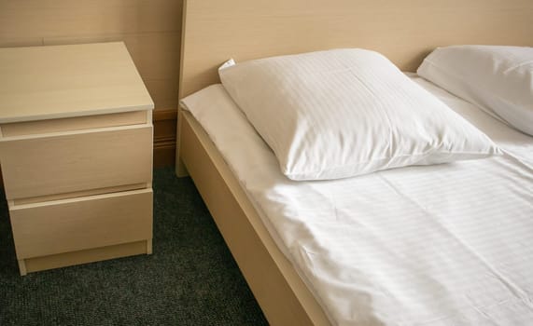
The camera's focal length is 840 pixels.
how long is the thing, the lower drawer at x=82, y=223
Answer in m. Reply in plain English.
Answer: 0.39 m or so.
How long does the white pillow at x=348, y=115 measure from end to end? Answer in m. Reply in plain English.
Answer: Best guess, 0.77 m.
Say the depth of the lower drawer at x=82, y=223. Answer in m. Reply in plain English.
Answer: It's about 2.34 m away.
